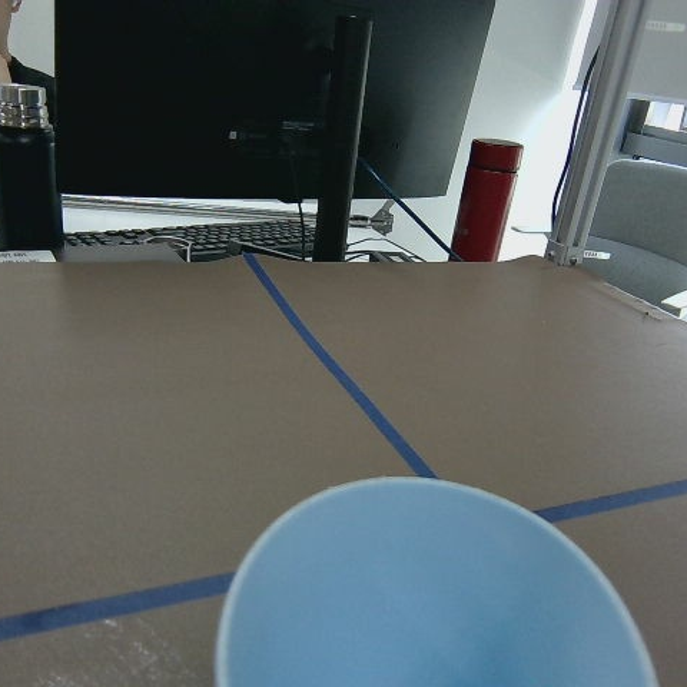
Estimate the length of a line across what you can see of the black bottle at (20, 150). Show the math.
Actual size: about 16.1 cm
Endpoints: (14, 83), (29, 248)
Size in the image = sqrt((29 - 14)^2 + (248 - 83)^2) = 166 px
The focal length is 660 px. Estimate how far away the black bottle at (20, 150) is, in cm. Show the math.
Depth = focal length * actual size / size in the image = 660 * 16.1 / 166 = 64.0 cm
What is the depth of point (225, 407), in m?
0.387
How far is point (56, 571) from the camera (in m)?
0.255
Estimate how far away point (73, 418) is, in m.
0.353
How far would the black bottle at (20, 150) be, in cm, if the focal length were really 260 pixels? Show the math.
Depth = focal length * actual size / size in the image = 260 * 16.1 / 166 = 25.2 cm
